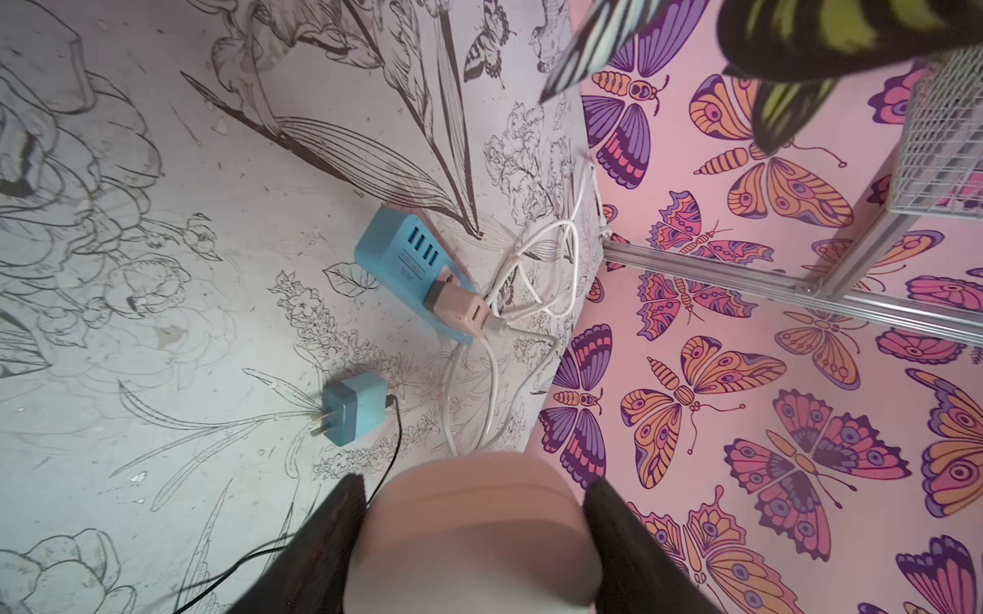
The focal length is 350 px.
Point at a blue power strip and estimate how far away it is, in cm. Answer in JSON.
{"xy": [409, 254], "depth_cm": 26.5}
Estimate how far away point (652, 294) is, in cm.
77.3
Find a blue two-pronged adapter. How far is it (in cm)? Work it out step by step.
Position in the image: (354, 407)
Opposite edges: (322, 404), (386, 414)
Apparent size = √((386 − 322)² + (414 − 404)²) = 65 px
Actual size ≈ 5.1 cm
Depth = focal length × actual size / apparent size = 350 × 5.1 / 65 = 27.5 cm
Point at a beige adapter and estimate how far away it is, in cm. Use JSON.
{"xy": [463, 311], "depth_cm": 27.1}
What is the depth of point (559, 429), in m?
0.731
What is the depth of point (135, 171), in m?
0.156
